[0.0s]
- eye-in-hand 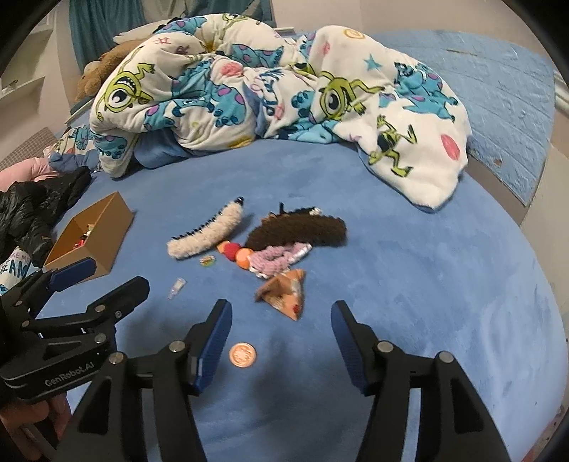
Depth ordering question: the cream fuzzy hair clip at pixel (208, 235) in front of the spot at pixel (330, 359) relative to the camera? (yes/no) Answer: no
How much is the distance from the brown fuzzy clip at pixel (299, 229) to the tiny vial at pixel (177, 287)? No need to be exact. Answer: My estimate is 17 cm.
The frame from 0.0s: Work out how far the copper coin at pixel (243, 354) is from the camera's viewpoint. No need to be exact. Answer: About 19 cm.
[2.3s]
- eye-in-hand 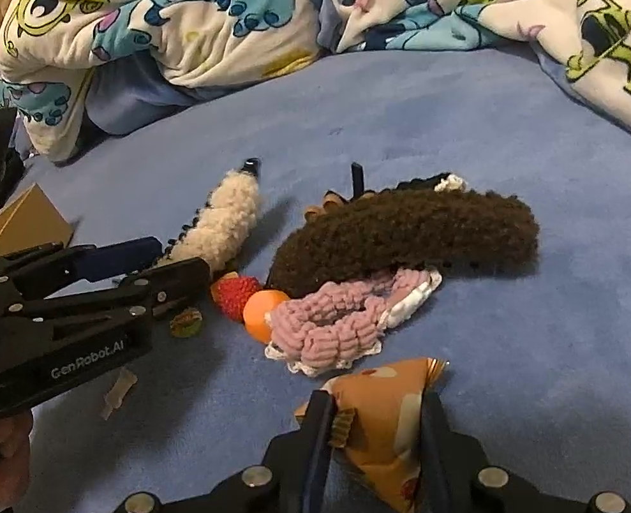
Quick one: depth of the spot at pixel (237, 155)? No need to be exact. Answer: Its depth is about 35 cm.
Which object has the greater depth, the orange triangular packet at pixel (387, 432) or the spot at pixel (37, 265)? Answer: I think the spot at pixel (37, 265).
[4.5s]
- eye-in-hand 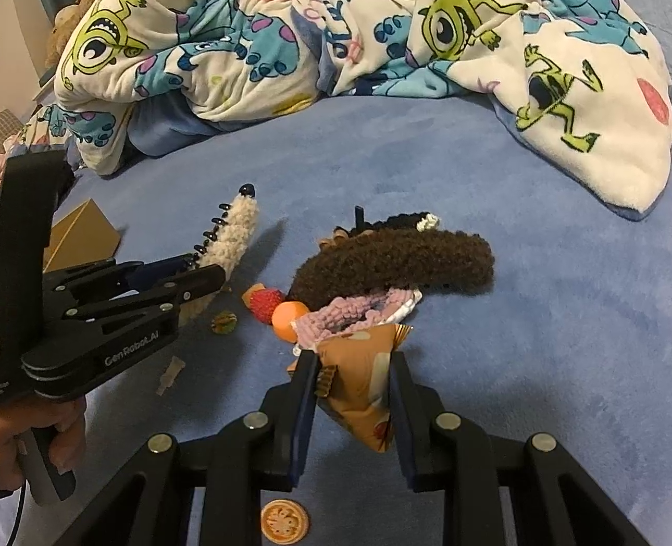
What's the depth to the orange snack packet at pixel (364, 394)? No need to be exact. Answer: I'd estimate 11 cm.
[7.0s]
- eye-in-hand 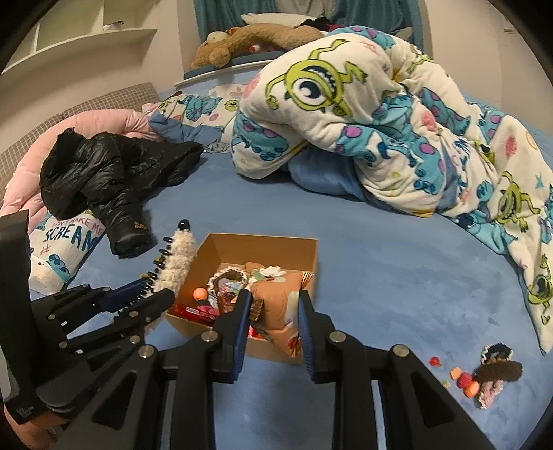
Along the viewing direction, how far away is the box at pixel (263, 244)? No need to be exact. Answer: Maybe 37 cm.
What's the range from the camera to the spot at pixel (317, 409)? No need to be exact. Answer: 20 cm.
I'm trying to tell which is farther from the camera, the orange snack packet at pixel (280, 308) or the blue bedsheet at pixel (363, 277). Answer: Looks like the blue bedsheet.
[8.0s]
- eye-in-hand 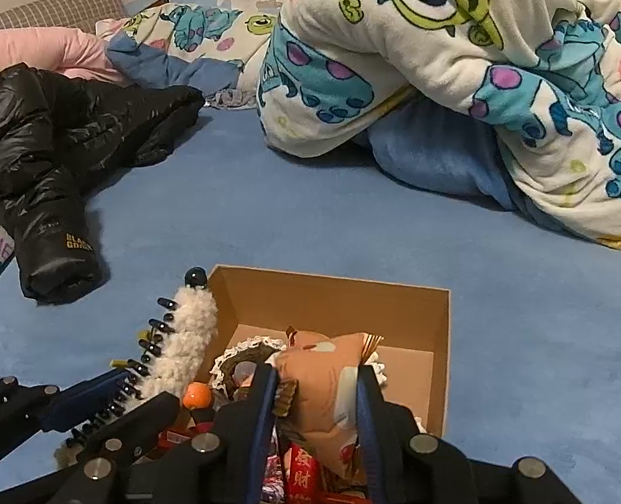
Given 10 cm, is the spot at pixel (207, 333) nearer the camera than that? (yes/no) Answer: no
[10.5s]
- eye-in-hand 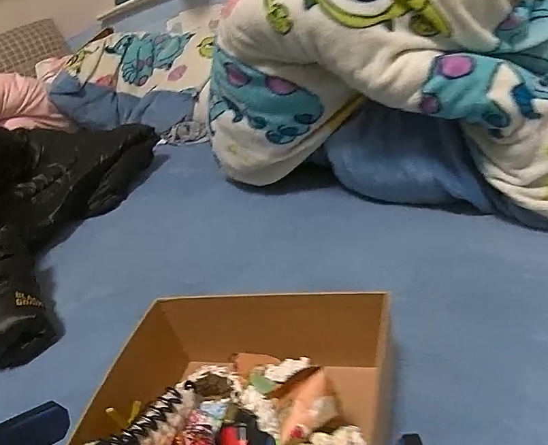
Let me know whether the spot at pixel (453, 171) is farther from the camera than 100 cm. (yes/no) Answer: no
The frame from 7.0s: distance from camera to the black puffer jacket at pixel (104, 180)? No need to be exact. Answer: Its depth is about 47 cm.
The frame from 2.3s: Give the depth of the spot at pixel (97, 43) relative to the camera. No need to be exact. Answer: The spot at pixel (97, 43) sits about 45 cm away.
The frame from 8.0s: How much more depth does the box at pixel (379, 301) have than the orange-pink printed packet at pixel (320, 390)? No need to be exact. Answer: It's 17 cm farther away.
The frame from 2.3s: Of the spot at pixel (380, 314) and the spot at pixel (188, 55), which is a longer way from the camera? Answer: Farther: the spot at pixel (188, 55)
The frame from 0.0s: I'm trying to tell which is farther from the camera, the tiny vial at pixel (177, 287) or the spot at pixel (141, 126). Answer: I'd go with the spot at pixel (141, 126).
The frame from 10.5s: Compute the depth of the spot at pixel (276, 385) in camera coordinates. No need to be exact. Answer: I'd say 27 cm.
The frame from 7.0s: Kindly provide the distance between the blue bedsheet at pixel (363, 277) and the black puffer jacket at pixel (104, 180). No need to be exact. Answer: Looks like 72 cm.
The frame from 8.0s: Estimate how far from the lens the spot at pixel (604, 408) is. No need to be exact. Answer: Roughly 22 cm.
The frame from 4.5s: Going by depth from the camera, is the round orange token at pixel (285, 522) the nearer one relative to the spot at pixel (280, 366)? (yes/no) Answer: yes
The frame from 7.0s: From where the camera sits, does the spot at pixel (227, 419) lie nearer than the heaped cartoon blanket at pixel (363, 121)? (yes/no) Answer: yes
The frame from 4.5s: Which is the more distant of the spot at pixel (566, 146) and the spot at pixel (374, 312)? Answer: I think the spot at pixel (566, 146).
